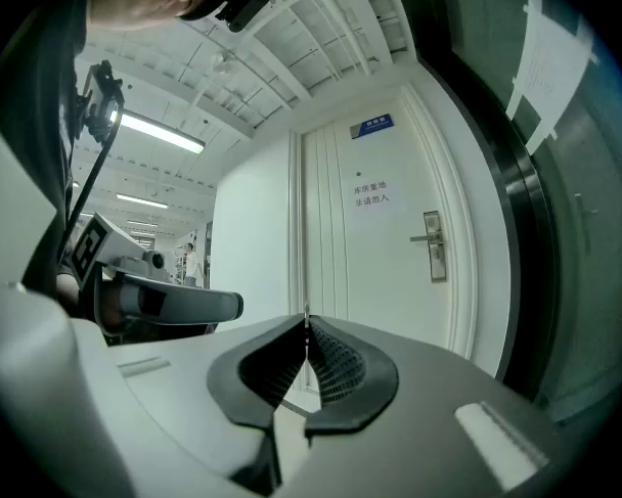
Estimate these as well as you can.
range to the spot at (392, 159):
74.5 cm
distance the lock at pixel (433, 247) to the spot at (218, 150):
296.5 cm
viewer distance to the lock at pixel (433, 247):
60.3 cm
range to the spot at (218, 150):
201.1 cm
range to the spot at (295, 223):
106.5 cm
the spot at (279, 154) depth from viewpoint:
127.7 cm
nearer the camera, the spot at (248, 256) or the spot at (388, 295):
The spot at (388, 295)
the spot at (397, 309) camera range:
67.3 cm
